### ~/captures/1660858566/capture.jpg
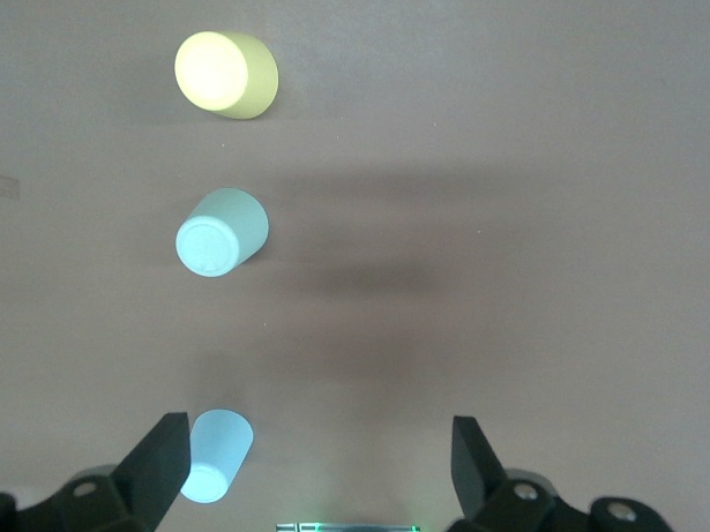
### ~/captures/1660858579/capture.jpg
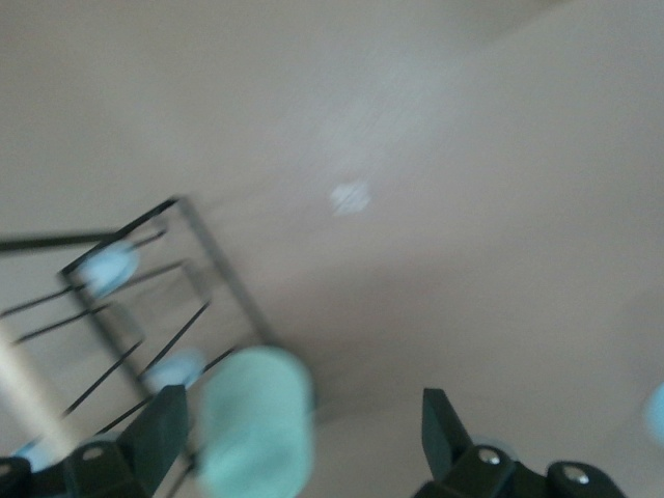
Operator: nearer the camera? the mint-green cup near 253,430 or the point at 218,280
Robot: mint-green cup near 253,430
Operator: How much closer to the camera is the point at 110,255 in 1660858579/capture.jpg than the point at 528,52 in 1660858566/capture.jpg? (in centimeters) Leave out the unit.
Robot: 19.2
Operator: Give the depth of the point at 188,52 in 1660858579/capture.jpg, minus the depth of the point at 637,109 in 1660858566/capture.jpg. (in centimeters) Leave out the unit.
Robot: -7.7
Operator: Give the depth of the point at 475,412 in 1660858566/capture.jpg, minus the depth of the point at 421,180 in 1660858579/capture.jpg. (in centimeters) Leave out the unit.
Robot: 19.7
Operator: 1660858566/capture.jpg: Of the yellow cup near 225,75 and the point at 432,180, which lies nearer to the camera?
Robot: yellow cup near 225,75
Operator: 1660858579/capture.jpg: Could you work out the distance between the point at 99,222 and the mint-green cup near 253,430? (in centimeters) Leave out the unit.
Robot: 23.0
